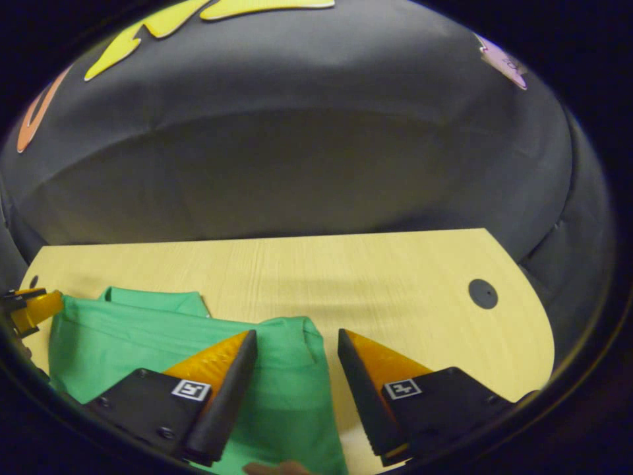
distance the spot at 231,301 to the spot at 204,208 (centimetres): 13.7
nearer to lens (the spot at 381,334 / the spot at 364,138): spot at 381,334
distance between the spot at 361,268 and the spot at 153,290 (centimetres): 25.4
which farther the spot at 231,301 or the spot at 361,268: spot at 361,268
